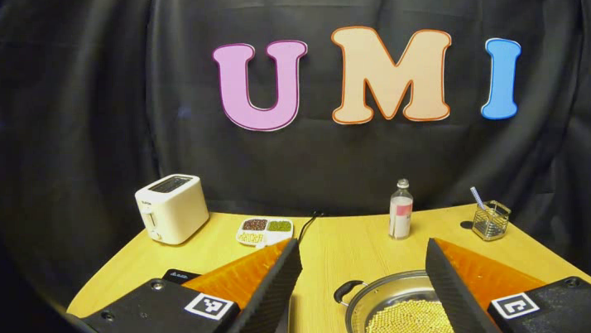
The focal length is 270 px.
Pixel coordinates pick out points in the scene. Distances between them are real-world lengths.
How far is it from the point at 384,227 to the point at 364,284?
0.856 feet

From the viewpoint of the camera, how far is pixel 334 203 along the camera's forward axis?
81.1 cm

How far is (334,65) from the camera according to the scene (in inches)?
26.33

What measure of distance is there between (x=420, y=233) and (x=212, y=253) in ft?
1.807

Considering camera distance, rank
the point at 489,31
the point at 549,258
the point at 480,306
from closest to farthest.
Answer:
the point at 480,306 → the point at 549,258 → the point at 489,31

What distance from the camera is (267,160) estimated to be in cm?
81.1

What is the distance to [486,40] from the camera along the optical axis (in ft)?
1.812

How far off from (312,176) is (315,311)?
461mm

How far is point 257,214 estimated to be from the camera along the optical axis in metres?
0.881

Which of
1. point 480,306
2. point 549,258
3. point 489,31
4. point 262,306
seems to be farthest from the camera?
point 489,31

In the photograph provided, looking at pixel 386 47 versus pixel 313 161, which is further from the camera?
pixel 313 161

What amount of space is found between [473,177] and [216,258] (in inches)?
31.44

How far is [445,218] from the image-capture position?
698 mm

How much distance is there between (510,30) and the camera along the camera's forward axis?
518 mm

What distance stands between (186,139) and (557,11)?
4.613 ft

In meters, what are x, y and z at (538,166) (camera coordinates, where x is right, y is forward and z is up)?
(0.834, 0.642, -0.040)

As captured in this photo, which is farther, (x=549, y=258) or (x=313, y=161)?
(x=313, y=161)

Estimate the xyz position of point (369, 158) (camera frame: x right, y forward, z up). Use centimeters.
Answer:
(21.3, 74.4, 2.4)

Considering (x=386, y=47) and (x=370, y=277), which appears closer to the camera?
(x=370, y=277)

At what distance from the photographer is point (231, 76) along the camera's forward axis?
75.1cm

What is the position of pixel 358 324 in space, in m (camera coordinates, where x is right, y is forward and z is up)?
(0.075, 0.338, -0.283)

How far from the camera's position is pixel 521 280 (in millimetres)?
76

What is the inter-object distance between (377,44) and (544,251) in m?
0.786
